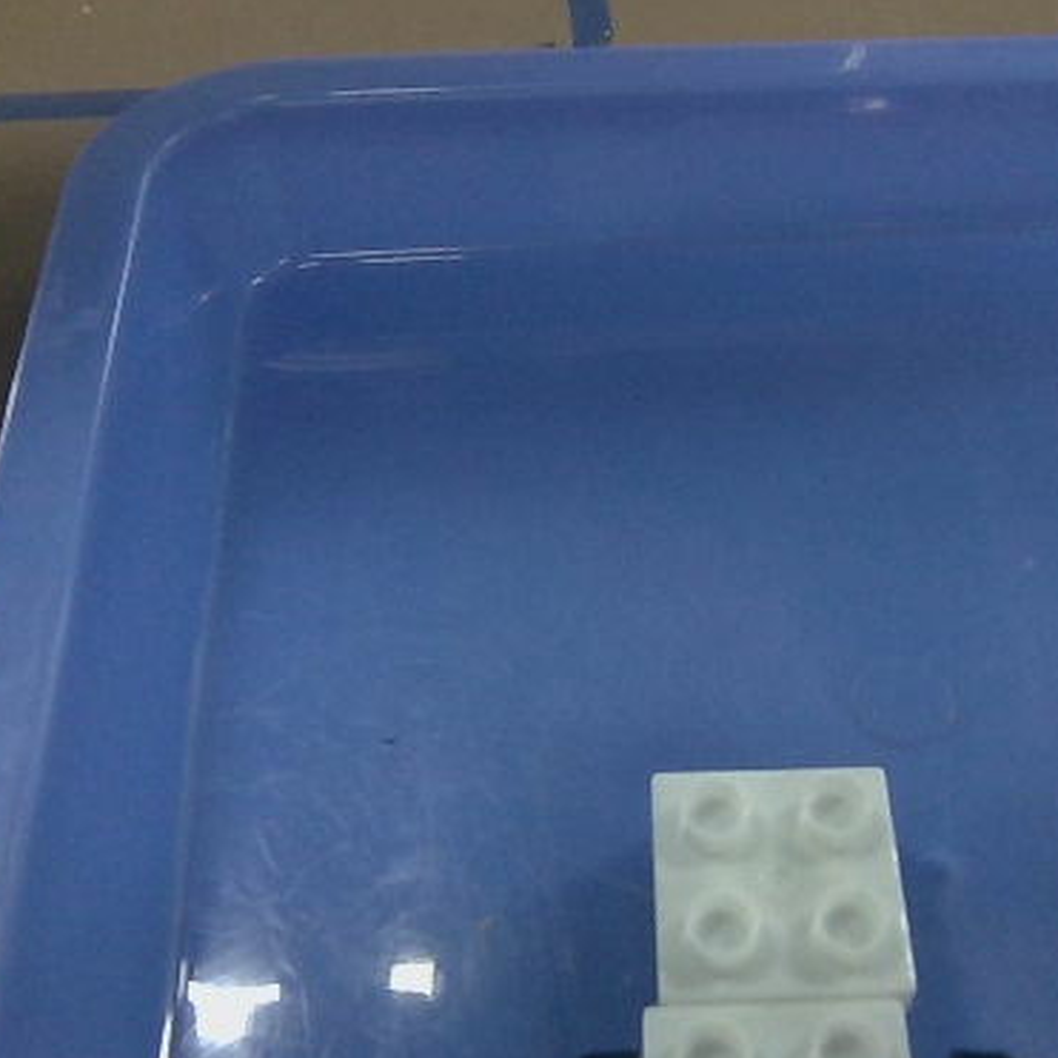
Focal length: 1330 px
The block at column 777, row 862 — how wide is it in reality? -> Roughly 32 millimetres
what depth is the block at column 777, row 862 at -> Roughly 175 millimetres
